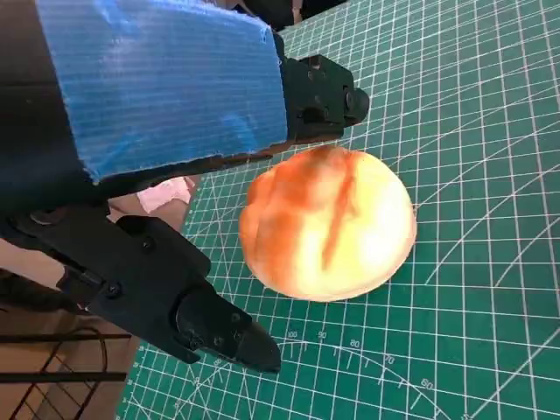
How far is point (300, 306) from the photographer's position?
0.555 feet

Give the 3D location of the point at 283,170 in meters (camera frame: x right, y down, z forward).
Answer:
(0.002, -0.019, 0.153)

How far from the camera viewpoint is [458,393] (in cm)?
11.9

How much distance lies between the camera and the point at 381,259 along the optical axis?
0.130 metres

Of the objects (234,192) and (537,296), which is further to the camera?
(234,192)

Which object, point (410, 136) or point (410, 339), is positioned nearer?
point (410, 339)

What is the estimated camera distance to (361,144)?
0.646 feet

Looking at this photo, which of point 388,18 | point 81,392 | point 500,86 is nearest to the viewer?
point 500,86

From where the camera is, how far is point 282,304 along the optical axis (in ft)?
0.576

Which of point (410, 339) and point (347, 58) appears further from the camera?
point (347, 58)

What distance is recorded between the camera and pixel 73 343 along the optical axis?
48.84 inches

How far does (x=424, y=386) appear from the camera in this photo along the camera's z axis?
12.5 centimetres

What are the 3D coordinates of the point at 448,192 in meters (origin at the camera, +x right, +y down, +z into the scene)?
(0.077, -0.009, 0.156)

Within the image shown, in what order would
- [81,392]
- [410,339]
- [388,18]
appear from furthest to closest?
[81,392], [388,18], [410,339]

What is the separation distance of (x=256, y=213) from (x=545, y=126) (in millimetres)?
130

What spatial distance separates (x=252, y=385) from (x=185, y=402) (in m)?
0.043

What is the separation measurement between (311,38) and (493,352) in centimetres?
25.4

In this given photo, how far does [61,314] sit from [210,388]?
1.713 metres

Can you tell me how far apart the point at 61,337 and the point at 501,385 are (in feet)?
4.879

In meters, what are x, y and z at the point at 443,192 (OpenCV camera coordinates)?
(0.076, -0.009, 0.157)

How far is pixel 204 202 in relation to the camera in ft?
0.830

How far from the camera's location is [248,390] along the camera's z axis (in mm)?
163
